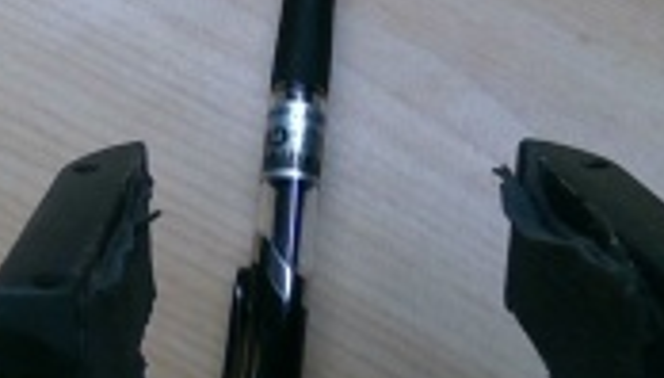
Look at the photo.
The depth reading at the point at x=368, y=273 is 163 mm.
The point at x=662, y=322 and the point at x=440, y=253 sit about 93 mm from each other.
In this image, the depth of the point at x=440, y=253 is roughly 166 mm.
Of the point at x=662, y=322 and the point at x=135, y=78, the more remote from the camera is the point at x=135, y=78.
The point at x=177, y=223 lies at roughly 163 mm from the camera.
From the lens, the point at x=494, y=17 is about 182 mm away.
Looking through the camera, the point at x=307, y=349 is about 158 mm away.
